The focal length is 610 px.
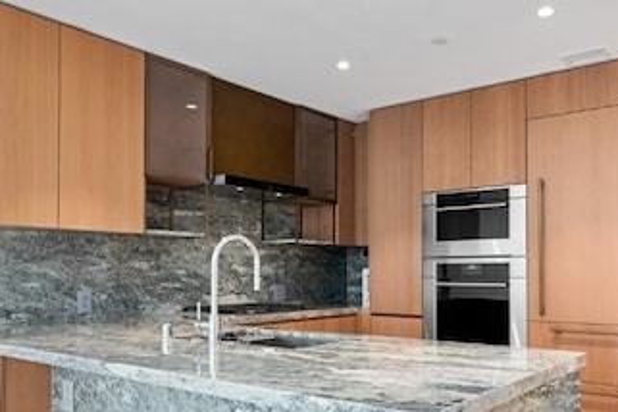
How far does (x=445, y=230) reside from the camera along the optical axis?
13.1 feet

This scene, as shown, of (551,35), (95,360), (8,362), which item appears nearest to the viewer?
(95,360)

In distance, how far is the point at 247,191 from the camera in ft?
14.2

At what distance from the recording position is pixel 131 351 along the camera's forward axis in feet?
6.52

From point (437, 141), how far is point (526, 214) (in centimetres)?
82

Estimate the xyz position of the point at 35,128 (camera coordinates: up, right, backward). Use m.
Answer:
(0.35, -1.24, -2.99)

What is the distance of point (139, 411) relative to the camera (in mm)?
2040

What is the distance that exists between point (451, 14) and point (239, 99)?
5.22ft

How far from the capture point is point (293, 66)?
3631 mm

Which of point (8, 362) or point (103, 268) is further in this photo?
point (103, 268)

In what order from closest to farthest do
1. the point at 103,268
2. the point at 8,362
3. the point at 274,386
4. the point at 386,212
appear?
1. the point at 274,386
2. the point at 8,362
3. the point at 103,268
4. the point at 386,212

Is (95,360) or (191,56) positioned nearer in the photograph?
(95,360)

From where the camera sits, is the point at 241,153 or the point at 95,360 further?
the point at 241,153

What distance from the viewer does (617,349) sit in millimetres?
3174

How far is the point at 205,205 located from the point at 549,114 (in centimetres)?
224

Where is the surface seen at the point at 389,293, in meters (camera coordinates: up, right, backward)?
(-0.63, 0.58, -4.25)

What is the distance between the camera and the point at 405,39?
3166 mm

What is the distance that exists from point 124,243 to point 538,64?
2.61 m

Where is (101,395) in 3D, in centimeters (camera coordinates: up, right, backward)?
(-68, -73, -220)

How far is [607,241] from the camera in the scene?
128 inches

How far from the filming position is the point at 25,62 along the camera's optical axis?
298 cm

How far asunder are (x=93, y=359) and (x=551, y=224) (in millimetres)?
2671

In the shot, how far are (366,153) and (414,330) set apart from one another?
139 cm
